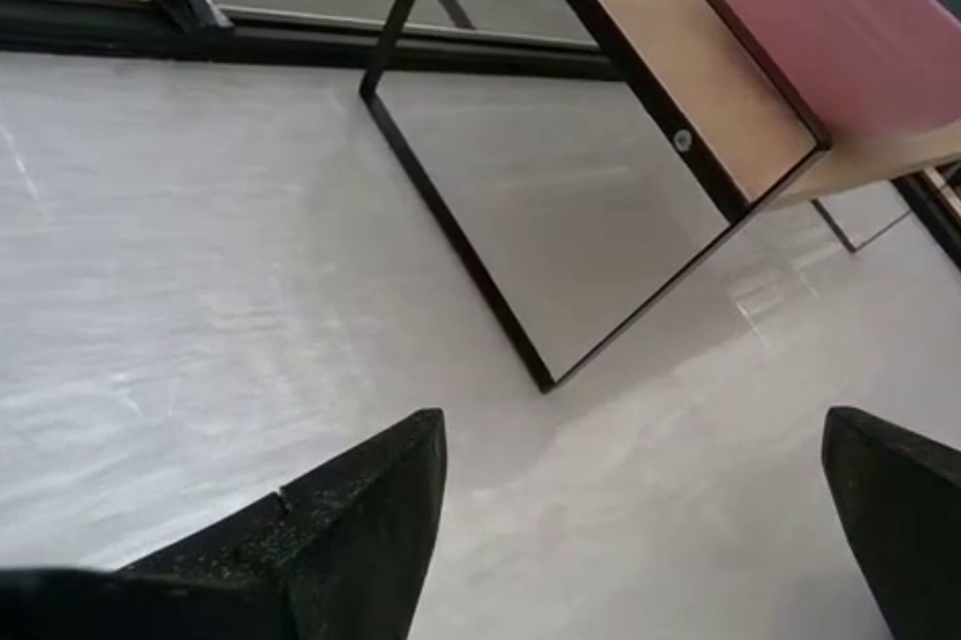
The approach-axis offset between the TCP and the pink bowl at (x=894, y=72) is 16 centimetres.
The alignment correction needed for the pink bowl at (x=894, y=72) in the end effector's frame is 10 centimetres right and 6 centimetres up.
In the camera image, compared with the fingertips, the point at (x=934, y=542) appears lower.
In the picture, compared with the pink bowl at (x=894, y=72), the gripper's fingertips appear lower.
